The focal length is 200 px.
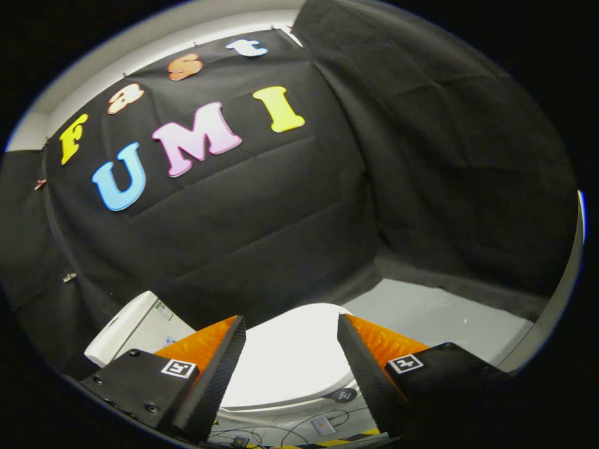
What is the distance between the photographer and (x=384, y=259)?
1062 millimetres

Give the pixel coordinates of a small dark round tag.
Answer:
(343,395)

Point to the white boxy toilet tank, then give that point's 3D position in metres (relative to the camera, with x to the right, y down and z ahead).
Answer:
(135, 324), at (-0.379, 0.263, 0.303)

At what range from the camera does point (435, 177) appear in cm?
67.0

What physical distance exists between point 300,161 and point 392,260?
0.762 m

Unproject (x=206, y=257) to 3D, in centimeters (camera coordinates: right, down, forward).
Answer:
(-40.6, 16.2, 82.3)

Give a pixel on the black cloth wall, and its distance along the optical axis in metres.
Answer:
[272,224], 0.880 metres

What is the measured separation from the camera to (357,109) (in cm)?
83.2

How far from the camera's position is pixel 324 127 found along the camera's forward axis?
0.888m

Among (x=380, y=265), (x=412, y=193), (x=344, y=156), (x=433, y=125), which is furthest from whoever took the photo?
(x=380, y=265)

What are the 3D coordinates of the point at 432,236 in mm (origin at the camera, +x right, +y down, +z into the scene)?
(596, 52, 783)

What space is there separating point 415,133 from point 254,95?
2.495 ft

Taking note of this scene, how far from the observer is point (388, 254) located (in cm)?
104.8

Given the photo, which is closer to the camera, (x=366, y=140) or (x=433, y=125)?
(x=433, y=125)

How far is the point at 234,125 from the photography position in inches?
31.18

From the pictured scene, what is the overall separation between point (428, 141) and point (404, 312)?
0.823m

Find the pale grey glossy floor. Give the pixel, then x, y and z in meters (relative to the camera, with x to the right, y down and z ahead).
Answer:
[435, 318], at (0.566, 0.432, 0.620)

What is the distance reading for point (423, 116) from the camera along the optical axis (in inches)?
22.71

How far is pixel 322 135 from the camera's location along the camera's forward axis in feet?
2.920

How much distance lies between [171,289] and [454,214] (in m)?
1.304
